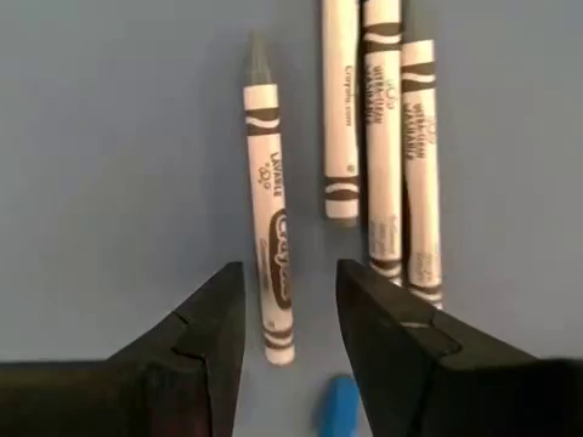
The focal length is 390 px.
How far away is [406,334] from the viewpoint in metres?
0.07

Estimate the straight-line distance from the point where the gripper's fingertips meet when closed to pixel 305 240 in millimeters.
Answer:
13

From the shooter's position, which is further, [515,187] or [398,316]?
[515,187]

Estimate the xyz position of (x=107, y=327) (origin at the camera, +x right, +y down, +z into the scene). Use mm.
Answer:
(-53, 31, 109)

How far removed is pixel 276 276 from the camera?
0.11m

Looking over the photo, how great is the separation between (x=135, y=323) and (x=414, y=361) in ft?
0.26

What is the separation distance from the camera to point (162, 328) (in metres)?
0.07

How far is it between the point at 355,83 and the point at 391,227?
0.04 meters

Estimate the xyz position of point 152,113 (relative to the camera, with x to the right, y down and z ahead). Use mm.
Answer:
(-35, -27, 97)

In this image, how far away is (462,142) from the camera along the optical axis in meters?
0.11

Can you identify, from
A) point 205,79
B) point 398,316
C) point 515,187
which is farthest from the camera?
point 515,187

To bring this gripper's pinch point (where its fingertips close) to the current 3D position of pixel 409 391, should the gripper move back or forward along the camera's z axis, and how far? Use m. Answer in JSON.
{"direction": "back", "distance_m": 0.041}

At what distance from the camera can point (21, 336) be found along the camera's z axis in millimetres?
105

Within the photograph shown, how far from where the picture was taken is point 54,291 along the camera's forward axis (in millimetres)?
103

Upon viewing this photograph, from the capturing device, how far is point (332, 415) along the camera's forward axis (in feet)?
0.40

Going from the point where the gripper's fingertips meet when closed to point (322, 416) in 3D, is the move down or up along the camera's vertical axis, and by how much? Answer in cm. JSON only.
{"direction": "down", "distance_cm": 4.6}

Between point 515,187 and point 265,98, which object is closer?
point 265,98

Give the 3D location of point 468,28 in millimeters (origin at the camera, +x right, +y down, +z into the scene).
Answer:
(46, -50, 107)

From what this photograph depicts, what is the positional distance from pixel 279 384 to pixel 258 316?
2.5 cm

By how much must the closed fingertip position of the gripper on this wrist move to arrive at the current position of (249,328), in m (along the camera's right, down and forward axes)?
(-0.013, 0.015, 0.007)

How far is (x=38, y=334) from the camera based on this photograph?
0.346ft

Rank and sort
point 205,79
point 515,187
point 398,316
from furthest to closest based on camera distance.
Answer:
1. point 515,187
2. point 205,79
3. point 398,316

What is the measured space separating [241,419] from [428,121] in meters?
0.10

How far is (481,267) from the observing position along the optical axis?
0.413 feet

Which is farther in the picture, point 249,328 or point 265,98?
point 249,328

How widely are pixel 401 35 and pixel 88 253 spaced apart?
0.323 ft

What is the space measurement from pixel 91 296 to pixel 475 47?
0.407 ft
